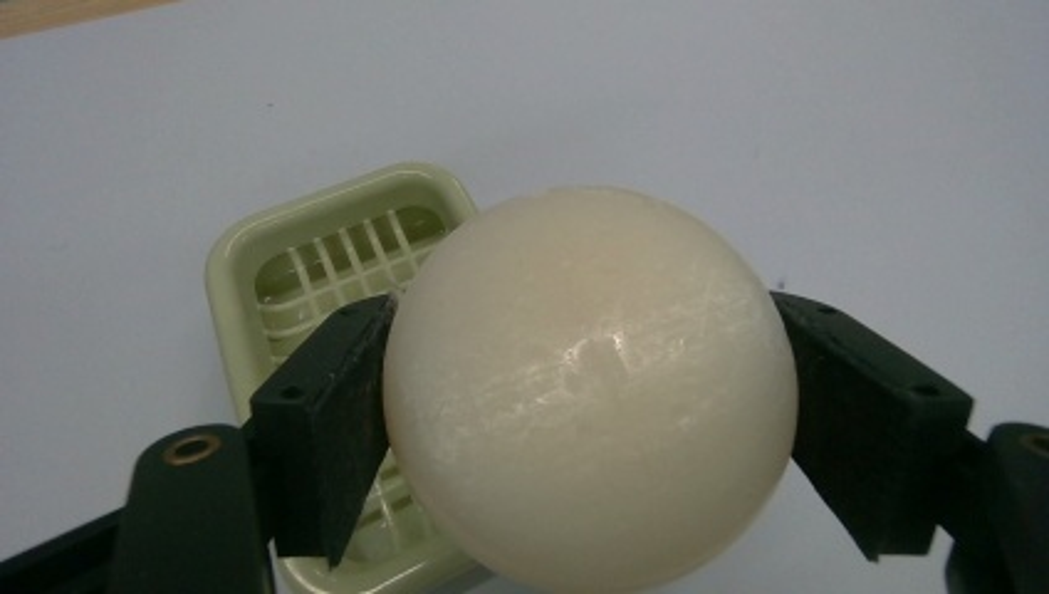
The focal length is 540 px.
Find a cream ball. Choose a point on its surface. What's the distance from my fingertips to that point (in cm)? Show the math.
Where the fingertips would meet: pixel (570, 332), depth ≈ 11.4 cm
Cream ball: pixel (592, 387), depth ≈ 7.1 cm
Forward = object depth − fingertip depth = 7.1 − 11.4 = -4.3 cm
Right of the fingertips ≈ -0.1 cm
Down from the fingertips ≈ 0.4 cm
Distance = √(forward² + right² + down²) = √((-4.3)² + (-0.1)² + 0.4²) = 4.3 cm
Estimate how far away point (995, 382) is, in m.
0.18
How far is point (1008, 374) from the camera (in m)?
0.18
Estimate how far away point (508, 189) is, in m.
0.22
